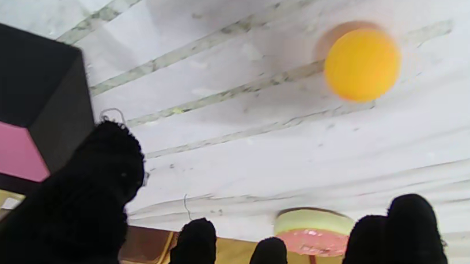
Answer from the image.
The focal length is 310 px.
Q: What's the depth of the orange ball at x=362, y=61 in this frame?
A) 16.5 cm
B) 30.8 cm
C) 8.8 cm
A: A) 16.5 cm
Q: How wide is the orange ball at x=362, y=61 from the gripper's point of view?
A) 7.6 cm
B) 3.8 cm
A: B) 3.8 cm
